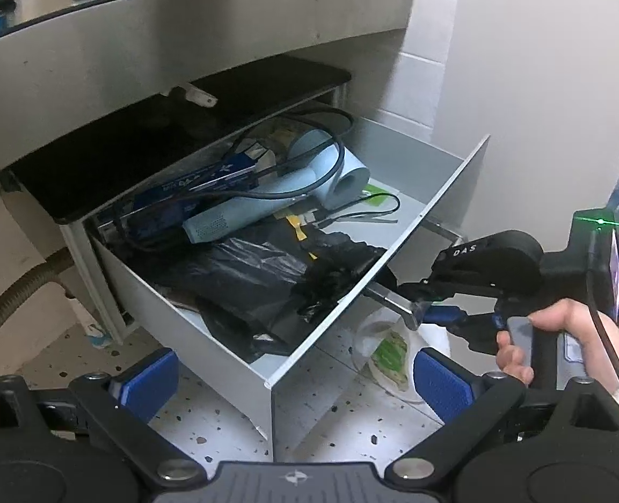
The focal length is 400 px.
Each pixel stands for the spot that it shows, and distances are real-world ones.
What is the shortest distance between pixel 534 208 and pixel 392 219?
0.212m

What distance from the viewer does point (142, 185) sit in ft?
1.077

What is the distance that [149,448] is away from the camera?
0.065 meters

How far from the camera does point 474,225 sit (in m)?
0.585

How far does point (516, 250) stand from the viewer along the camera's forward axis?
0.252 metres

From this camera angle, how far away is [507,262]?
26.4 cm

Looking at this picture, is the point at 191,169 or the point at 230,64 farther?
the point at 191,169

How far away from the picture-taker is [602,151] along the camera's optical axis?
15.70 inches

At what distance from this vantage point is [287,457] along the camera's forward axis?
68.6 centimetres

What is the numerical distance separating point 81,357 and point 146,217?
635mm

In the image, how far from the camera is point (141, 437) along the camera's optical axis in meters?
0.068

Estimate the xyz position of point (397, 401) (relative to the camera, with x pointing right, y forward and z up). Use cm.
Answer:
(18.6, 79.1, -31.6)

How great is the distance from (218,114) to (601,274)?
0.395 m

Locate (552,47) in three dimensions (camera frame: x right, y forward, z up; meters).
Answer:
(0.294, 0.372, 0.248)

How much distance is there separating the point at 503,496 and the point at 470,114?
1.753ft

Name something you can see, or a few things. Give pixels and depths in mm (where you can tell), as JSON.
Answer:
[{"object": "pale blue hair dryer", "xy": [325, 164], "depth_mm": 493}, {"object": "grey metal drawer", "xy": [276, 314]}]

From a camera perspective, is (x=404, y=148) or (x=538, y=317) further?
(x=404, y=148)

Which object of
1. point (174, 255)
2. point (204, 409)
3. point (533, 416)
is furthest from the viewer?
point (204, 409)
